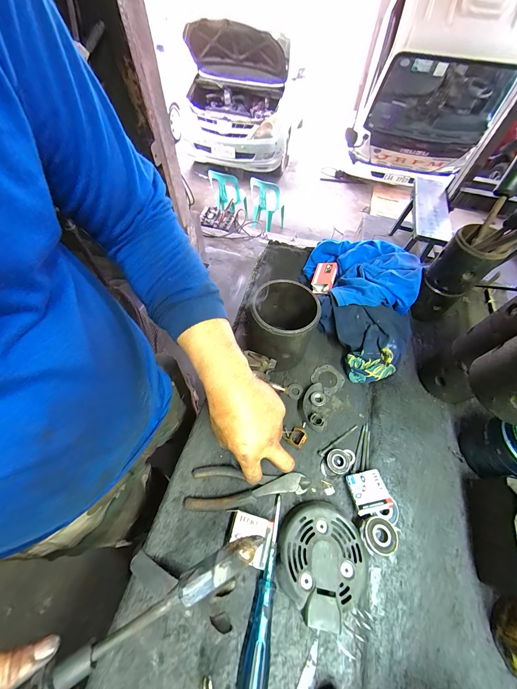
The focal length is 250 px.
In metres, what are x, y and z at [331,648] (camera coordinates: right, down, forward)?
(0.085, 0.354, 0.291)

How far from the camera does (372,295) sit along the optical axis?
45.6 cm

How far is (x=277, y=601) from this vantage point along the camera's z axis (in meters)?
0.310

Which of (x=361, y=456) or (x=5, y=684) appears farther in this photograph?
(x=361, y=456)

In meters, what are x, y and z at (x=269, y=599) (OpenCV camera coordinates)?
(0.013, 0.302, 0.296)

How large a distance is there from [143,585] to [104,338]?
0.308m

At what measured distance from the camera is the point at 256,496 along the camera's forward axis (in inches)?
14.07

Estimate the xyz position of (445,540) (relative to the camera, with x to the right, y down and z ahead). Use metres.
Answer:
(0.255, 0.268, 0.342)

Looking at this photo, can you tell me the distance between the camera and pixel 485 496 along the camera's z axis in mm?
347

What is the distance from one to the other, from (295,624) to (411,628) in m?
0.138

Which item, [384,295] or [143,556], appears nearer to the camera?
[143,556]

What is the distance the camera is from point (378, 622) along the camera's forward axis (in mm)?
300

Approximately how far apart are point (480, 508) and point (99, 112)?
62.2cm

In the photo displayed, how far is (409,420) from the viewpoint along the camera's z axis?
0.425m

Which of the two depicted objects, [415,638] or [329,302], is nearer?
[415,638]

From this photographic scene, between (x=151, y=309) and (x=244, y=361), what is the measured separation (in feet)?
0.434

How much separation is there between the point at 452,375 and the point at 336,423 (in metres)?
0.201

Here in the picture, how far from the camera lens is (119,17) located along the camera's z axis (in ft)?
2.519

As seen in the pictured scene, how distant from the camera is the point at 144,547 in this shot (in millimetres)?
329

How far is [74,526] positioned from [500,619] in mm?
556

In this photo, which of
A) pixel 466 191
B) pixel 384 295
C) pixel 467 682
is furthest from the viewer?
pixel 466 191

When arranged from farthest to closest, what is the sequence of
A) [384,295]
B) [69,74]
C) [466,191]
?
[466,191]
[384,295]
[69,74]

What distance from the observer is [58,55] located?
0.541 ft
